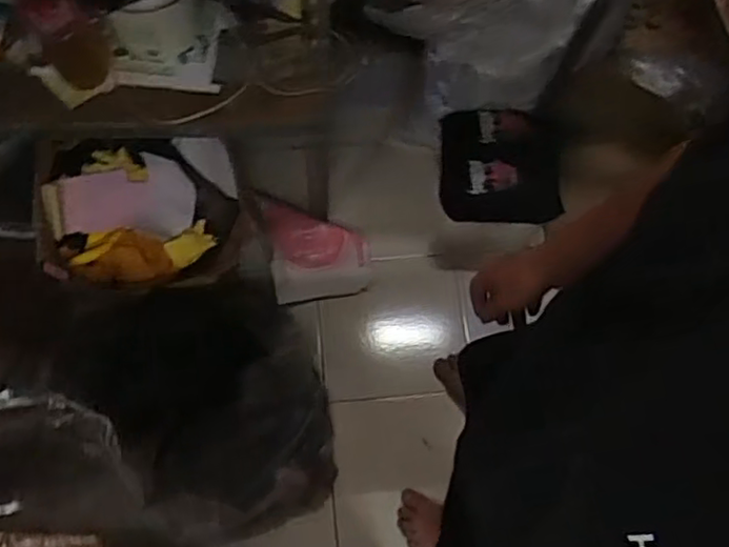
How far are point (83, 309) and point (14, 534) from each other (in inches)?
34.11

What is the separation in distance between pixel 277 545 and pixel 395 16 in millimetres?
997

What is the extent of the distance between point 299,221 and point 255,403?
1.300ft

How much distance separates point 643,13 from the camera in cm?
157.7

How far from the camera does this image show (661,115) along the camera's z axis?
5.323 feet

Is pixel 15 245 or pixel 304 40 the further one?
pixel 15 245

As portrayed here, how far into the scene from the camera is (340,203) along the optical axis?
1.538 metres

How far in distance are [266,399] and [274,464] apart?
0.121 m

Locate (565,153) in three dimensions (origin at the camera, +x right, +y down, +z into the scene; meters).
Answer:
(0.477, -0.286, 1.643)

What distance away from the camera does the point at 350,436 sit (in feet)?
4.456

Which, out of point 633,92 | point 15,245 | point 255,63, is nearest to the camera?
point 255,63

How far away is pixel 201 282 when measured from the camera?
1296 mm

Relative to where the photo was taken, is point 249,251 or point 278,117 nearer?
point 278,117

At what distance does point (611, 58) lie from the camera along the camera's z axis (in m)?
1.582

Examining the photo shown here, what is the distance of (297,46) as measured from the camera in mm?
1156

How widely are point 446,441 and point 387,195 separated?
0.553m

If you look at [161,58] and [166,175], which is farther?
[166,175]

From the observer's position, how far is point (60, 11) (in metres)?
1.006

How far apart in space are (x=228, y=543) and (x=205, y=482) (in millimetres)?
124

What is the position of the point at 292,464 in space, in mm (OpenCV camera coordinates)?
(-135, 360, 1308)

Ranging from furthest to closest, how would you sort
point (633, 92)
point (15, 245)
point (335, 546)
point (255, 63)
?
point (633, 92) → point (15, 245) → point (335, 546) → point (255, 63)

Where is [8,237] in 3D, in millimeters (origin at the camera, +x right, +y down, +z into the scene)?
(-748, -76, 1457)

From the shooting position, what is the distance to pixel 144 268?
132.0 cm
